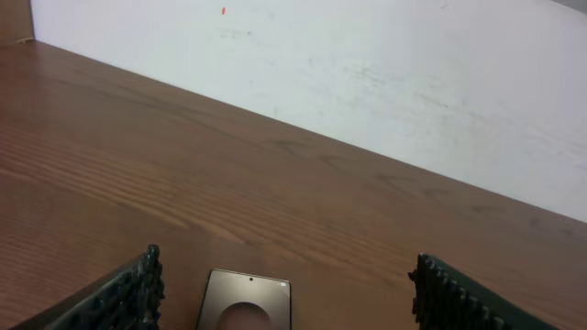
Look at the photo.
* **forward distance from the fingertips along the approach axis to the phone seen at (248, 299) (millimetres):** 108
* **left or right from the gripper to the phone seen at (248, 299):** left
